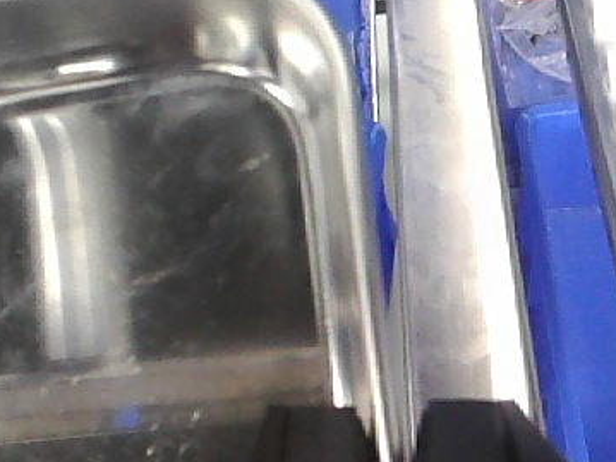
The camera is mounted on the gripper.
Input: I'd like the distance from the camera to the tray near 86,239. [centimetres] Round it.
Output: 22 centimetres.
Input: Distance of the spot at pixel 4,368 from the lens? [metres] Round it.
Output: 0.22 metres.
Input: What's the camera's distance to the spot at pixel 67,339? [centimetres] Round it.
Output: 22 centimetres.
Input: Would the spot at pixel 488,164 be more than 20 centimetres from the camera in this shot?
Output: Yes.
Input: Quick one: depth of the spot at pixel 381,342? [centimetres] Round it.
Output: 18 centimetres.
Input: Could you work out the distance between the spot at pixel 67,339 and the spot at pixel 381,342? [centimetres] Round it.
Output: 9 centimetres.
